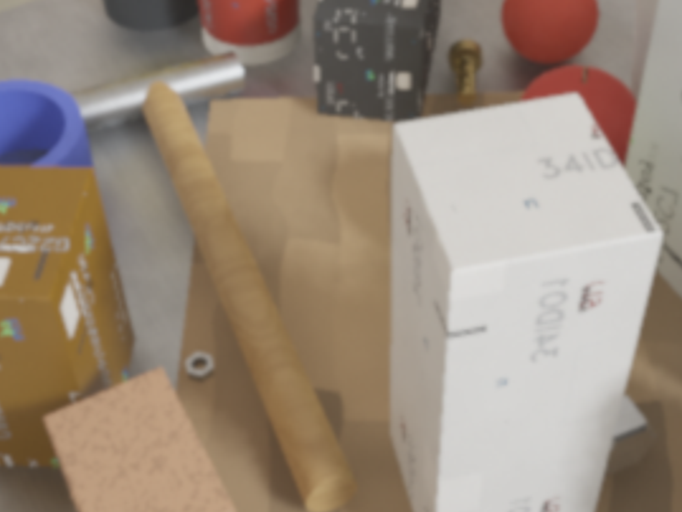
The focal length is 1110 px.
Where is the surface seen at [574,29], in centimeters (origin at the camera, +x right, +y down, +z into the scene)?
(14.8, -14.4, 69.6)

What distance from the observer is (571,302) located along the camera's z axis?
0.37 m

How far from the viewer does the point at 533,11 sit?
2.277ft

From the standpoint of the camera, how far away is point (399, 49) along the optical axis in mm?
652

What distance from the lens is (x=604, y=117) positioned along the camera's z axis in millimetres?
604

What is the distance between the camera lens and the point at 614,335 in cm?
39.2

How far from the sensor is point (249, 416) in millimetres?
552

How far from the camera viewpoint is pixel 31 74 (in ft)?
2.43

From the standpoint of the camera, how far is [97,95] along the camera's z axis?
2.237 ft

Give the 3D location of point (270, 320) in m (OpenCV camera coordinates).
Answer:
(-0.036, 0.032, 0.560)

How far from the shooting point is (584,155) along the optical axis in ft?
1.25
